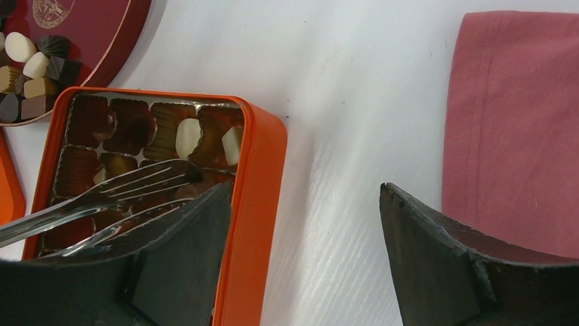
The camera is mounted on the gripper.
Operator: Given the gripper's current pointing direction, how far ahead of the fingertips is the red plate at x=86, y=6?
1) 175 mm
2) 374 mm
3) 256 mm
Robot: 3)
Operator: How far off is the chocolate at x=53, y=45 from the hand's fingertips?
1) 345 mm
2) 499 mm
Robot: 1)
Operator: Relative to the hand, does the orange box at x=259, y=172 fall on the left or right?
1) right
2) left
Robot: 2)
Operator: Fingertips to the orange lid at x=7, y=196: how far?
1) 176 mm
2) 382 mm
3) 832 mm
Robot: 2)
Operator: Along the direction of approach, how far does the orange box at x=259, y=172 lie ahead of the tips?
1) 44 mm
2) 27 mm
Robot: 1)
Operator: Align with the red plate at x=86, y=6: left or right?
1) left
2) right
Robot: 1)
